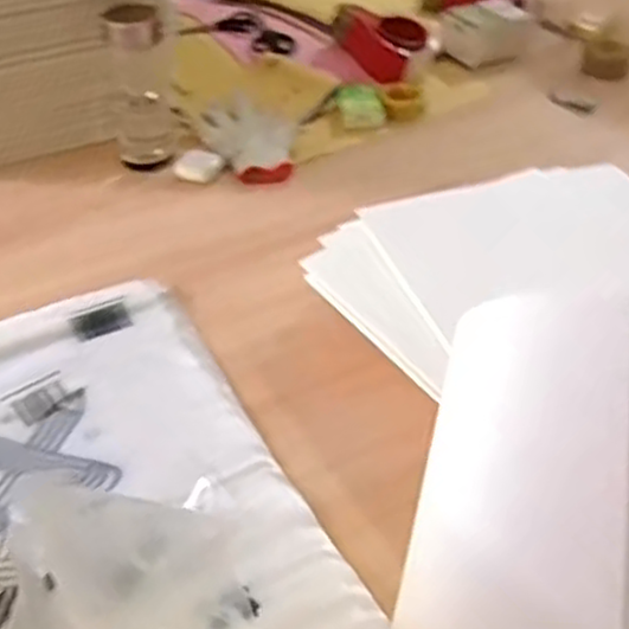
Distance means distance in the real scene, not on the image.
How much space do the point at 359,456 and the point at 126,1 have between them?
0.633 meters

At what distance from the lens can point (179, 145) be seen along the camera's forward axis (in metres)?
1.129

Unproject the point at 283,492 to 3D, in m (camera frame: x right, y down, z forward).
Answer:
(-0.024, 0.140, 0.684)

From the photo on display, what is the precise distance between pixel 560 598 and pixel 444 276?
1.225 feet

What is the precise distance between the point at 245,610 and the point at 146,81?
0.706m

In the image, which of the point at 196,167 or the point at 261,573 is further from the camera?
the point at 196,167

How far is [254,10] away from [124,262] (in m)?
0.579

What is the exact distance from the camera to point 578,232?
2.560 feet

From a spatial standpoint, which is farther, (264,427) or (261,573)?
(264,427)

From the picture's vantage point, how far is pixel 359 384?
0.775 m

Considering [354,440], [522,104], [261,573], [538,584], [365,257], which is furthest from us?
[522,104]

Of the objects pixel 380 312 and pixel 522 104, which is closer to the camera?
pixel 380 312

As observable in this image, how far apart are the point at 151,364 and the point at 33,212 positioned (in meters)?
0.371

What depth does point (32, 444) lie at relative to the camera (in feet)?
2.368

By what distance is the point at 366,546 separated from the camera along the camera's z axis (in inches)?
25.74

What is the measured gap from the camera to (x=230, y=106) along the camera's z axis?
1197 mm

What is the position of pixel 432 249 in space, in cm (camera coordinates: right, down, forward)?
(10.9, -6.0, 79.8)

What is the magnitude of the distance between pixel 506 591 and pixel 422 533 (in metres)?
0.056

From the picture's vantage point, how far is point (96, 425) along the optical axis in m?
0.740

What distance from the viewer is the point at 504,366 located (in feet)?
1.728

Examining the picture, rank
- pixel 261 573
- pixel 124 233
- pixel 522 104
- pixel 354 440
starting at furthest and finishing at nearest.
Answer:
pixel 522 104, pixel 124 233, pixel 354 440, pixel 261 573

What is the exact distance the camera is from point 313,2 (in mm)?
1695

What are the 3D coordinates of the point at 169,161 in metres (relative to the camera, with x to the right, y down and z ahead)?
(-0.185, -0.195, 1.095)
